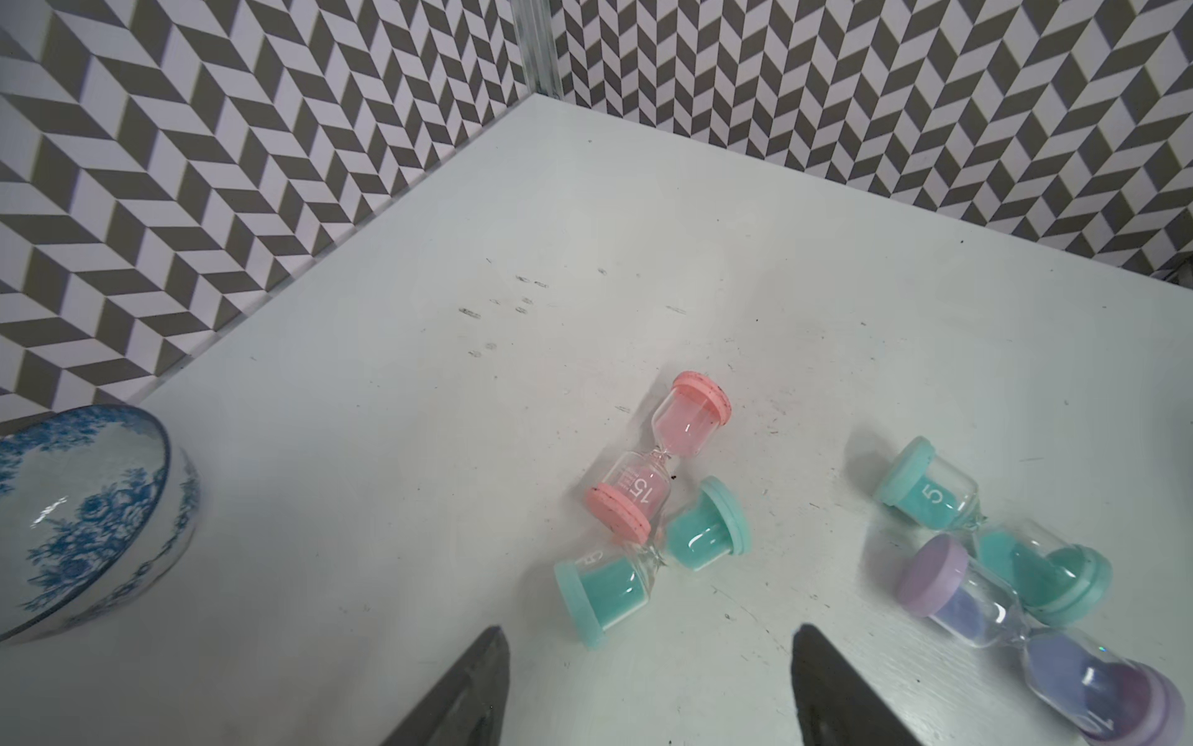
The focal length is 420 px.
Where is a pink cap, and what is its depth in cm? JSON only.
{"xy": [698, 382], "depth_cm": 26.7}
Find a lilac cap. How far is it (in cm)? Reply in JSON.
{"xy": [934, 576], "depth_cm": 21.0}
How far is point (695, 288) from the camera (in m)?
0.355
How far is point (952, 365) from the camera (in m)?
0.311
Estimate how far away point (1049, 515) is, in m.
0.254
